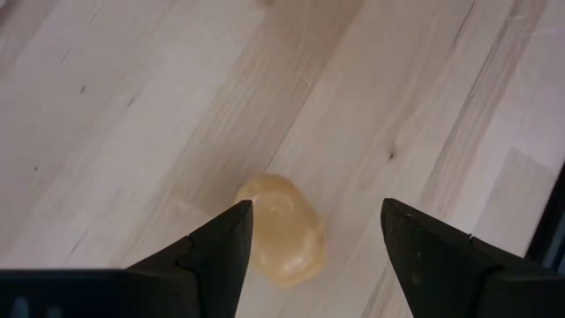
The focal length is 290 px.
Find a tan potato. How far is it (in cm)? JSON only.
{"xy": [289, 239], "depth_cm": 15.3}
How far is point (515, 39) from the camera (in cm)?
20.4
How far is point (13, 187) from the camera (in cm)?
14.2
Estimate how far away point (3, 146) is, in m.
0.142
